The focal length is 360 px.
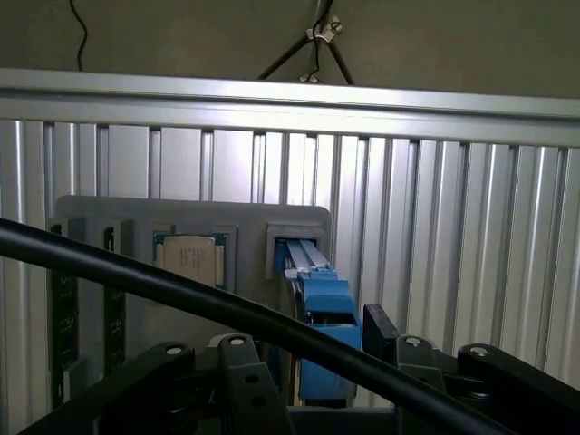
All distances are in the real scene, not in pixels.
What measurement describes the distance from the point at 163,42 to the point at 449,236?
1096 millimetres

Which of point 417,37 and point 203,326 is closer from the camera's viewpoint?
point 203,326

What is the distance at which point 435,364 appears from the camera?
0.097 m

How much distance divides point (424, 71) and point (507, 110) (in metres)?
0.971

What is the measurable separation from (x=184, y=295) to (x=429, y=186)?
0.817 ft

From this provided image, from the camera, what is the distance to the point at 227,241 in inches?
10.13

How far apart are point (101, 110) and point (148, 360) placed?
23.3 cm

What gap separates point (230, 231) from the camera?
0.258m

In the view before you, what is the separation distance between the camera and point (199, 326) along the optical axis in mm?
268

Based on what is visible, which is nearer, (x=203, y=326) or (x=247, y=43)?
(x=203, y=326)

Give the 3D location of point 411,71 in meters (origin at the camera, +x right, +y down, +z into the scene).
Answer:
(0.388, -0.477, 1.125)

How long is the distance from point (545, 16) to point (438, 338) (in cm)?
134.4

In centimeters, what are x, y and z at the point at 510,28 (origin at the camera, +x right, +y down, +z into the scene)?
(71.4, -62.4, 113.9)

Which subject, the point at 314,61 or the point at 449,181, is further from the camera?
the point at 314,61

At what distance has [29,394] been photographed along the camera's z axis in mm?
280

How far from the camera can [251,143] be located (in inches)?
10.65

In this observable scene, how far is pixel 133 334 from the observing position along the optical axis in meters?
0.269

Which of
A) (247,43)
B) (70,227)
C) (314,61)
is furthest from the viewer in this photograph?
(247,43)

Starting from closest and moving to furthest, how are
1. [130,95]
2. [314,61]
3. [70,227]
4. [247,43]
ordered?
[70,227] < [130,95] < [314,61] < [247,43]

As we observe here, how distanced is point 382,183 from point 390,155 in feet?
0.074

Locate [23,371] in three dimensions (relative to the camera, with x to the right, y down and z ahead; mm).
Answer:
(-210, 118, 278)

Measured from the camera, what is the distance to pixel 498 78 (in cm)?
114.0

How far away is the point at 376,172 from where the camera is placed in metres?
0.277
